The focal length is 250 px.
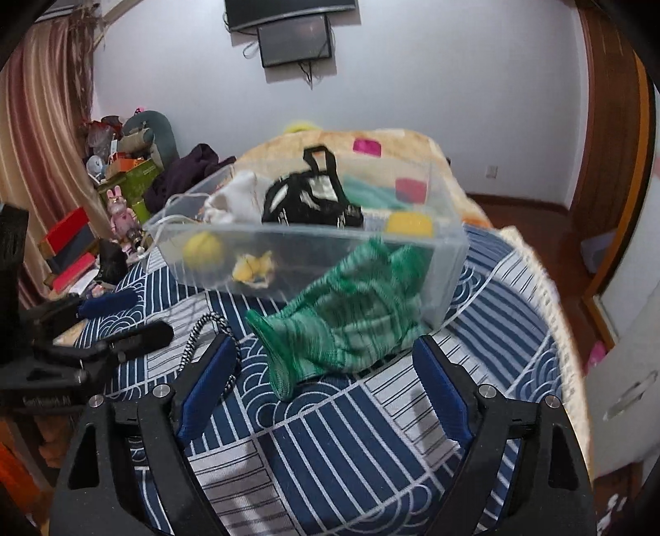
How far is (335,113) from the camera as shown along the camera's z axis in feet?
4.19

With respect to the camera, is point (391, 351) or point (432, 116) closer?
point (391, 351)

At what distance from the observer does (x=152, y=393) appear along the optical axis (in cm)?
6.3

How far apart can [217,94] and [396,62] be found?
42.80 inches

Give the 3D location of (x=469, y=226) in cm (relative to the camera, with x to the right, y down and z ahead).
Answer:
(17.0, -5.5, 25.7)

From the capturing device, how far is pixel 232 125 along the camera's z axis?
53.13 inches

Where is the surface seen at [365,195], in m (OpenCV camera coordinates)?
(0.051, -0.092, 0.287)

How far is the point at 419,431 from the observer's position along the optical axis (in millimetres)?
115

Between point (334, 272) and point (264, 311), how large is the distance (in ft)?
0.30

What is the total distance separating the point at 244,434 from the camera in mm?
125

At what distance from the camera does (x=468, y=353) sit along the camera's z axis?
14.6cm

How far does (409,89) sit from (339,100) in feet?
1.36

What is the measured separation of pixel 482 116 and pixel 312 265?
169.4 centimetres

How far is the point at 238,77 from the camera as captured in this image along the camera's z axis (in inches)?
44.48

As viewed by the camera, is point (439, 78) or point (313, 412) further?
point (439, 78)

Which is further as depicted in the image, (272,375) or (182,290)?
(182,290)

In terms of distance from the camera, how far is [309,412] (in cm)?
13.4
